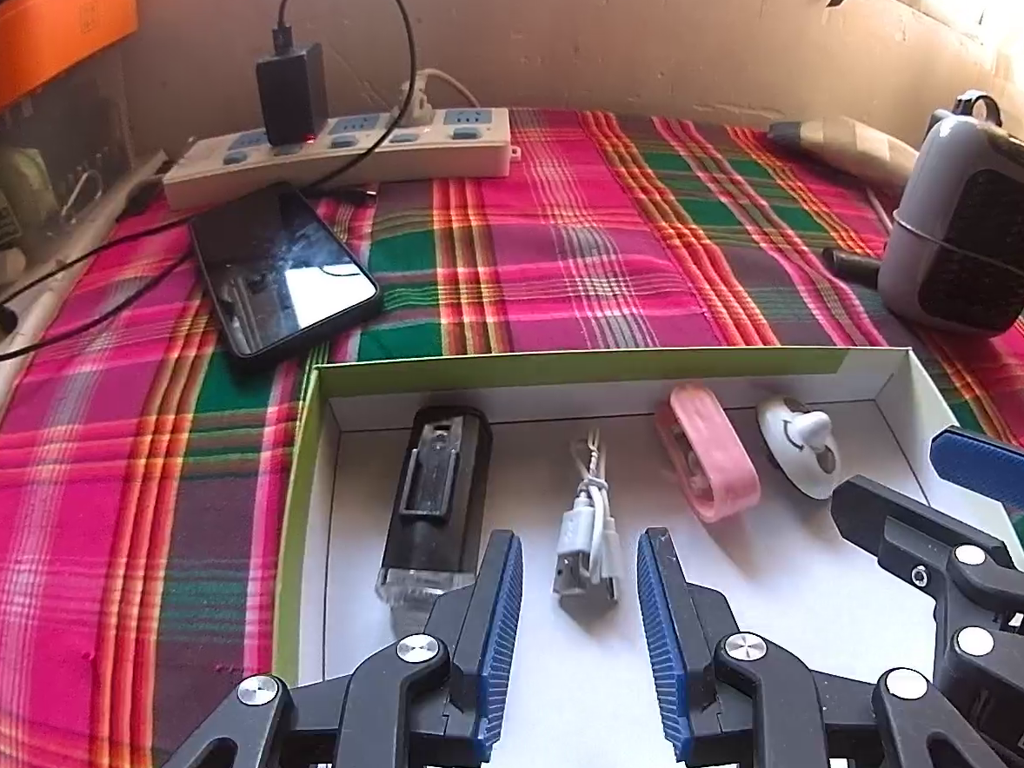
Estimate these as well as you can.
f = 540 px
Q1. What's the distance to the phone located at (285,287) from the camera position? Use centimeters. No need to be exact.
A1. 23 centimeters or so.

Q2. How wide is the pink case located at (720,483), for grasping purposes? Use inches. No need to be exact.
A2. 1 inch wide.

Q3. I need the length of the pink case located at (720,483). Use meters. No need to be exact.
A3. That's around 0.05 meters.

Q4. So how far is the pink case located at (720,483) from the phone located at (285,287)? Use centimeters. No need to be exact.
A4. They're about 21 centimeters apart.

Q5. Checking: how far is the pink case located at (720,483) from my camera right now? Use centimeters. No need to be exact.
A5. Looks like 17 centimeters.

